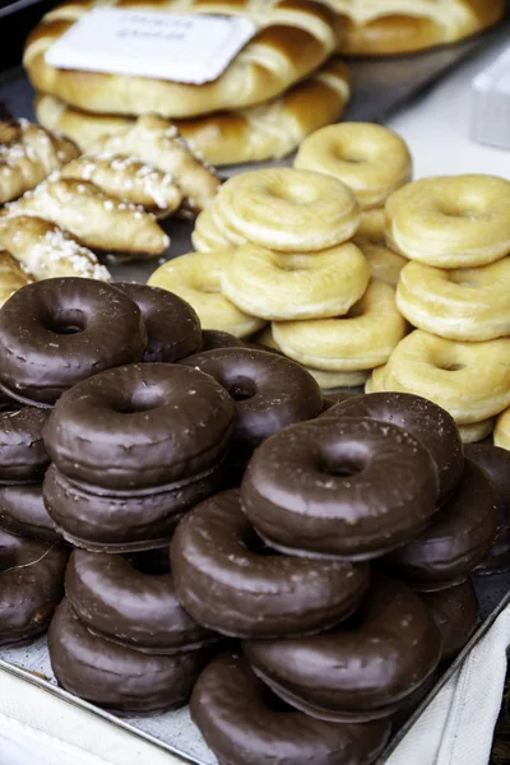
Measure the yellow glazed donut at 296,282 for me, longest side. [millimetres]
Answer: 88
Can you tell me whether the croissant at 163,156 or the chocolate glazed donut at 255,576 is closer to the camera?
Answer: chocolate glazed donut
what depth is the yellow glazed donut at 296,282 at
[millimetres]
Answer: 874
